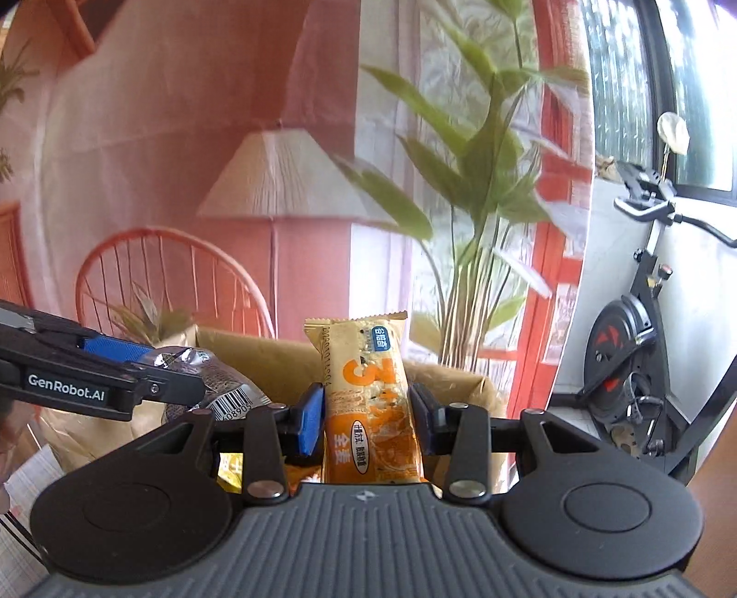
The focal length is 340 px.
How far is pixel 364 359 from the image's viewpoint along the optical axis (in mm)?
144

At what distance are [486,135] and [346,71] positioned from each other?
211 millimetres

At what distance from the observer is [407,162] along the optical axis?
0.433 metres

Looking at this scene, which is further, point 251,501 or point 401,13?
point 401,13

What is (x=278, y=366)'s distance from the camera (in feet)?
1.004

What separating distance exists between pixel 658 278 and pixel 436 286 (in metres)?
0.896

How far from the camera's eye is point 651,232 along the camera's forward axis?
2.746 feet

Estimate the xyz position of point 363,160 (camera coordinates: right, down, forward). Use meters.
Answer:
(-0.001, -0.194, 0.428)

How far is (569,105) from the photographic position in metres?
0.400

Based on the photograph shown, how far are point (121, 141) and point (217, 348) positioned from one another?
0.376m

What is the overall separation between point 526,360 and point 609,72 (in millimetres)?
1707

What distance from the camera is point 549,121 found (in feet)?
1.344

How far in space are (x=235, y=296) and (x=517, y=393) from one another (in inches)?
19.71

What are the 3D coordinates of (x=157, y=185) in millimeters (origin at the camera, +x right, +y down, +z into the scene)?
(-302, -179, 418)

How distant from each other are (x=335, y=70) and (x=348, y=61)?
0.83 inches

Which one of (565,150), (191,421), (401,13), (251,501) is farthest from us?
(565,150)

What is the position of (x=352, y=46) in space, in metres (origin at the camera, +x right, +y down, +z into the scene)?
(-0.015, -0.353, 0.368)

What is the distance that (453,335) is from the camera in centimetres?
51.5

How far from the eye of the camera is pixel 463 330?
51.0 centimetres

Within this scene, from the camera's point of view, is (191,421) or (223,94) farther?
(223,94)

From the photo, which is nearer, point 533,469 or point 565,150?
point 533,469

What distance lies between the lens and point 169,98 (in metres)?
0.373

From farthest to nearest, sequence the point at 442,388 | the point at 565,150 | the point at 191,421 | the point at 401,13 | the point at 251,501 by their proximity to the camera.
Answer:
1. the point at 565,150
2. the point at 401,13
3. the point at 442,388
4. the point at 191,421
5. the point at 251,501
